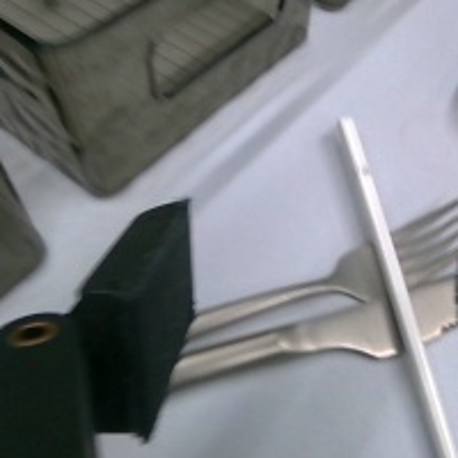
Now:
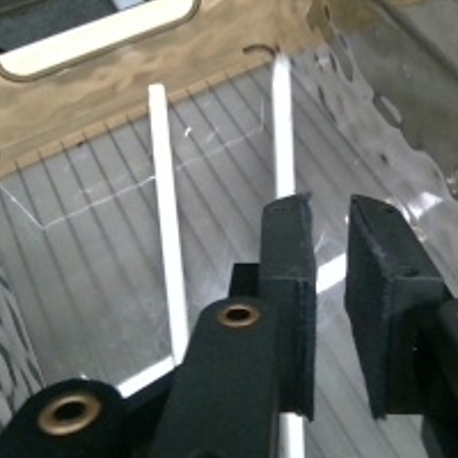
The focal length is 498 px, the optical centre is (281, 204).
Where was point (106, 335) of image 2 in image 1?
out of view
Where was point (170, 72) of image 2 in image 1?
out of view
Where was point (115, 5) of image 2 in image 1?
out of view
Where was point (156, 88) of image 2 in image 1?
out of view
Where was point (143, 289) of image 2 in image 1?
out of view
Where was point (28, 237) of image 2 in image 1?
out of view
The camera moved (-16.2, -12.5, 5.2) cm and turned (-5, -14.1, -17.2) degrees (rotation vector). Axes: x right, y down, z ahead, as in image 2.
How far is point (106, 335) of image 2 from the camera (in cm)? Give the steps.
Same point in image 1: out of view, so can't triangulate
Estimated depth ≈ 18.4 cm
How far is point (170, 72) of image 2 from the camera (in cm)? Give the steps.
Same point in image 1: out of view, so can't triangulate
Estimated depth ≈ 22.9 cm
